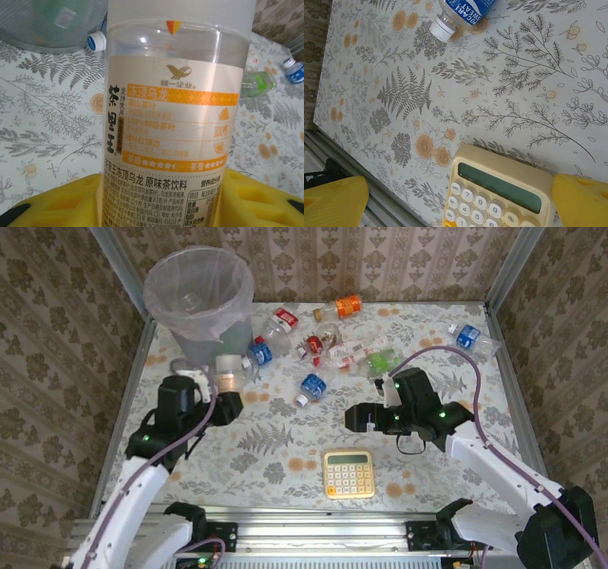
(1) What's the z-distance of the orange-and-white label near (171,118) from the camera?
Solution: 60 mm
(2) What's the camera depth reading for the surface at (20,99)?
Solution: 266 mm
(3) does the camera sit more than 90 mm from the surface at (145,72)
Solution: nope
(4) Tell me the distance between the orange-and-white label near (171,118) and the surface at (295,152).
Solution: 615 mm
(5) Distance from camera to the surface at (179,86): does it exceed 80 mm?
Solution: nope
(6) Which of the surface at (223,141) and the surface at (295,152) is at the greater distance from the camera?
Solution: the surface at (295,152)
(7) Pick the farther one: the surface at (119,111) or the surface at (295,148).
Solution: the surface at (295,148)
(8) What's the straight distance from the surface at (119,111) over to the surface at (20,99)?
Solution: 271 mm
